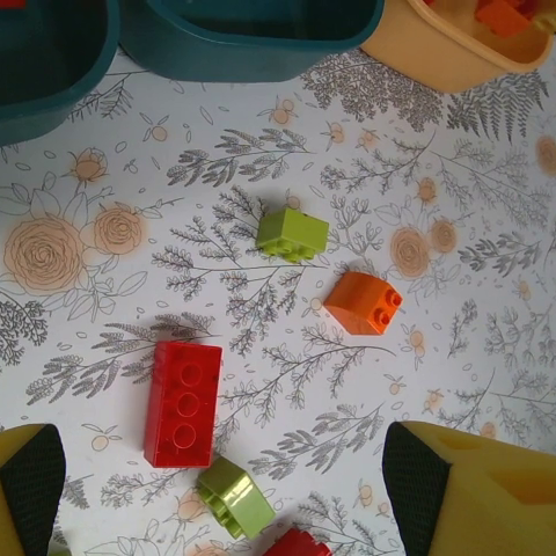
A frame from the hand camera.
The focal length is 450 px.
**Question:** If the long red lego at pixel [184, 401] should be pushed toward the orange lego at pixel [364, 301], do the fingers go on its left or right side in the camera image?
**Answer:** left

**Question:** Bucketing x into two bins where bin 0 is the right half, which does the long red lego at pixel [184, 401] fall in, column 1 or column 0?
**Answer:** column 1

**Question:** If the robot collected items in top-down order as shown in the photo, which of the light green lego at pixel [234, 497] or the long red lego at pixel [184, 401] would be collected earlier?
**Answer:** the long red lego

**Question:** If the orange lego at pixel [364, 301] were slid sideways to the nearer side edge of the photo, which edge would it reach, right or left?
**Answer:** right

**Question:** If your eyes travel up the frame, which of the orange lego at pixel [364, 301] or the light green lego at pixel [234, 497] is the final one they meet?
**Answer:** the orange lego

